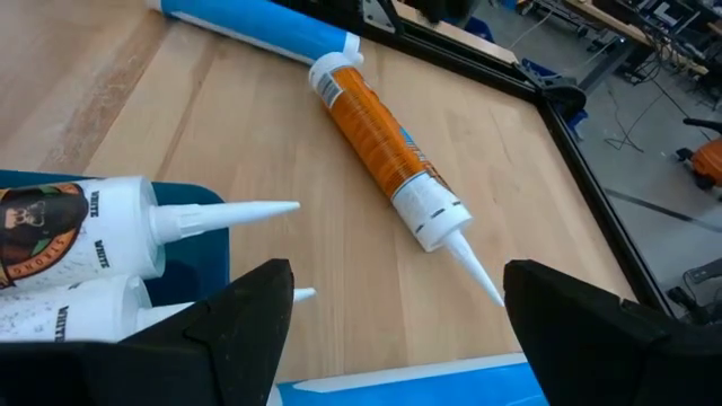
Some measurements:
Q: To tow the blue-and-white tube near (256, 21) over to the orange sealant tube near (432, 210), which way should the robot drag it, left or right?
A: right
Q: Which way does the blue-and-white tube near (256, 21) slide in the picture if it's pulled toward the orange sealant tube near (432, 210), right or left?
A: right
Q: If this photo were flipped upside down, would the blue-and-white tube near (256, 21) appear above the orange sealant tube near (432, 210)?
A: no
